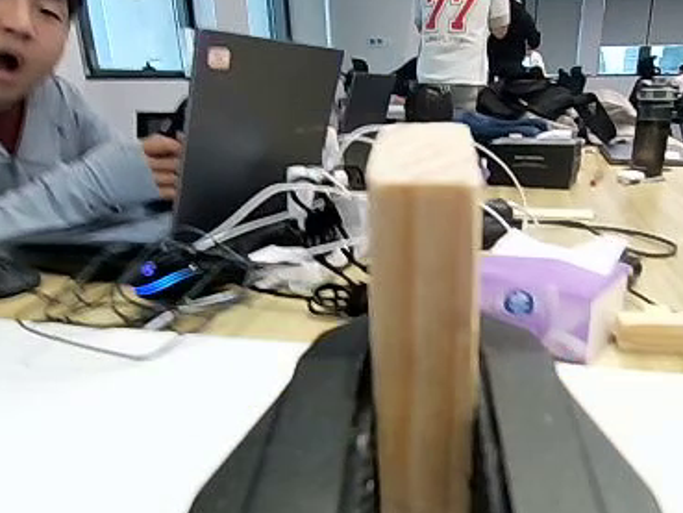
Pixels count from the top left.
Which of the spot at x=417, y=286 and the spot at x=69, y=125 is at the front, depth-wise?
the spot at x=417, y=286
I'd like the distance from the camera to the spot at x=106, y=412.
391 millimeters
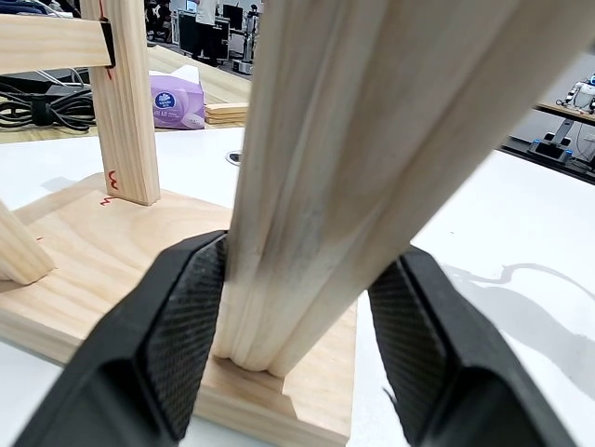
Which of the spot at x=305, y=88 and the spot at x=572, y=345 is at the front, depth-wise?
the spot at x=305, y=88
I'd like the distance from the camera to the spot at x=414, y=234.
64 millimeters
